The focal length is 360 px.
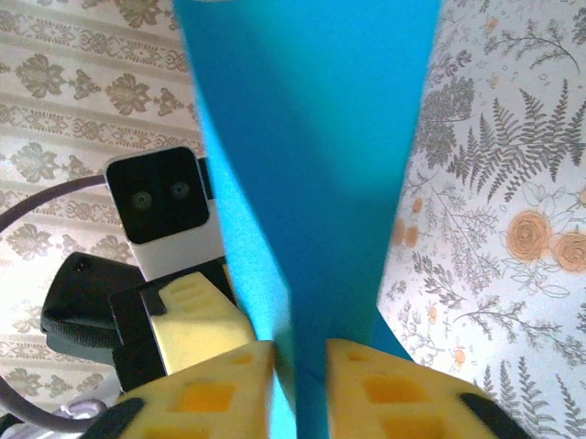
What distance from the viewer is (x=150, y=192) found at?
171mm

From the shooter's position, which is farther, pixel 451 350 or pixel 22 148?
pixel 22 148

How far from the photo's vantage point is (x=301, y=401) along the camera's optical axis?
0.279ft

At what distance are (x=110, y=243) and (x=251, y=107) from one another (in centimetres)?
64.3

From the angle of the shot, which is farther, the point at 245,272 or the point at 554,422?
the point at 554,422

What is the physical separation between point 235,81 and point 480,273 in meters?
0.319

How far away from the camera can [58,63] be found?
576mm

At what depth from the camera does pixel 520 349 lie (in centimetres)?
26.7

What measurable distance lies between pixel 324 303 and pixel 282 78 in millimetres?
48

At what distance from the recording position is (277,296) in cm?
8.0

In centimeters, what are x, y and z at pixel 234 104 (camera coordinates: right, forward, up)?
(-1.2, 7.2, 2.3)

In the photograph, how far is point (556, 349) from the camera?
241 mm

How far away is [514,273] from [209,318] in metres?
0.267

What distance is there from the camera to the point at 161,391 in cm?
6.5

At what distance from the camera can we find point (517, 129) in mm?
304

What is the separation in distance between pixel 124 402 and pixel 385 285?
0.470 metres

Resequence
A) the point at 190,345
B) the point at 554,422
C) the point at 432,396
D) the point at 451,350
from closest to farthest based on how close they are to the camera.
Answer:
the point at 432,396, the point at 190,345, the point at 554,422, the point at 451,350

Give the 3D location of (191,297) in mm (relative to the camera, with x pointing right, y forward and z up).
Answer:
(-37, 131, -29)

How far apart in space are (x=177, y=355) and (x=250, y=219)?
6.2 cm

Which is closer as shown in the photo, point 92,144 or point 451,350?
point 451,350

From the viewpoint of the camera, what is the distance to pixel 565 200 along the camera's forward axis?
0.823 ft

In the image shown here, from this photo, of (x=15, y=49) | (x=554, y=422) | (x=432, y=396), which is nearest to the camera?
(x=432, y=396)

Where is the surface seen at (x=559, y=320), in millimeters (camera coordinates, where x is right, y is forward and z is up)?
(182, 241, -69)
